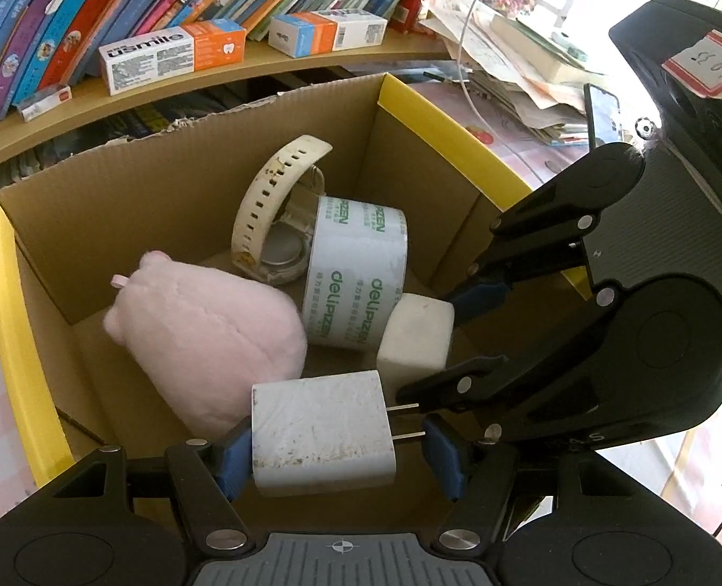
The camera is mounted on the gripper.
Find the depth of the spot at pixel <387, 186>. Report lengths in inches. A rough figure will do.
11in
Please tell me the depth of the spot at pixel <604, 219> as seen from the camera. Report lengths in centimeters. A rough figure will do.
13cm
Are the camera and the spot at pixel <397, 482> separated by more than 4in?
Yes
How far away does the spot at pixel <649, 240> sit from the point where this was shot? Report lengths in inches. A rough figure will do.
4in
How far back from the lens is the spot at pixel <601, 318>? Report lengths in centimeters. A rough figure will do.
11cm
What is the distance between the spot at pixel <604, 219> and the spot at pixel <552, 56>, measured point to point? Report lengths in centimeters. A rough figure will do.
41cm
